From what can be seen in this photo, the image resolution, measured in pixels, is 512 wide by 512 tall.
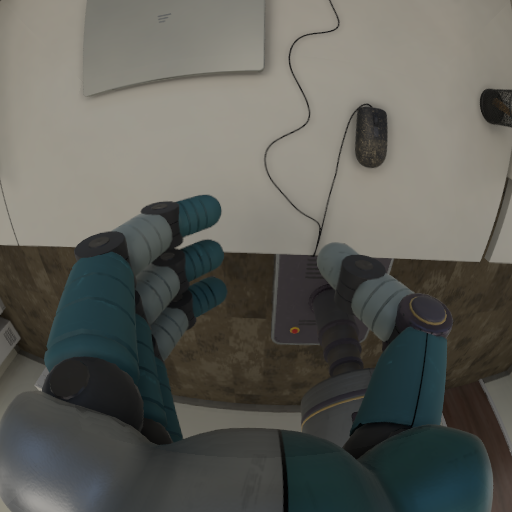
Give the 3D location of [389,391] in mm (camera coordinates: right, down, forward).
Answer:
(52, 53, 81)

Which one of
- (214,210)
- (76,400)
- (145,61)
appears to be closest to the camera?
(76,400)

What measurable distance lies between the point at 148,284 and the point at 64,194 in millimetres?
541

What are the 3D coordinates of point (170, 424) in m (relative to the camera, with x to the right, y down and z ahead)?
(-0.044, 0.086, 0.107)

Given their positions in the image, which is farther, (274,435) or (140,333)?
(140,333)

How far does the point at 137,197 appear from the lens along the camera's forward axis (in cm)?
48.3

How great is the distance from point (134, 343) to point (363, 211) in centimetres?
48.3

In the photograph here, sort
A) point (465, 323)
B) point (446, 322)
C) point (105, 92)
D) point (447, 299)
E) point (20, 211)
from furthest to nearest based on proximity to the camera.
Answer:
1. point (465, 323)
2. point (447, 299)
3. point (20, 211)
4. point (105, 92)
5. point (446, 322)

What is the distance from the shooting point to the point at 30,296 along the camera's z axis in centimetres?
175.7

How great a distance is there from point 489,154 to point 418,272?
116.9 cm

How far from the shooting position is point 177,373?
2.029 m

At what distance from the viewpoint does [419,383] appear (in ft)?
0.256

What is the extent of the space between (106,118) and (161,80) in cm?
13.8

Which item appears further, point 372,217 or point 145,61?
point 372,217

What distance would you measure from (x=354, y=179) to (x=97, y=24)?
596 mm

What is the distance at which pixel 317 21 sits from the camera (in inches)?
11.78

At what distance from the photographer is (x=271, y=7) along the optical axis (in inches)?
11.46

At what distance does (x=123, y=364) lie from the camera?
2.46 inches

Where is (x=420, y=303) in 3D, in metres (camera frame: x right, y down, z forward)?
(0.088, 0.025, 0.117)

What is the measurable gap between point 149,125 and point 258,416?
2.455 m

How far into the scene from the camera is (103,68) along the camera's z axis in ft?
1.087

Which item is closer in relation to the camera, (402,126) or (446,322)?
(446,322)

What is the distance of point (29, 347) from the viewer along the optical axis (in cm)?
227.6
